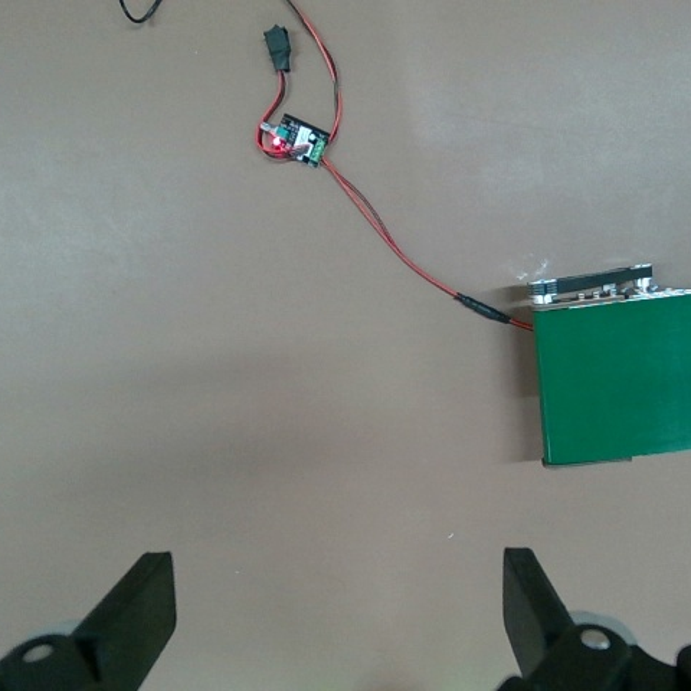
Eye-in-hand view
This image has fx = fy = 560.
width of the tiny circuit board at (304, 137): 34 millimetres
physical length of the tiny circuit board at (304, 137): 50 millimetres
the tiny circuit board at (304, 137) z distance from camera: 538 millimetres
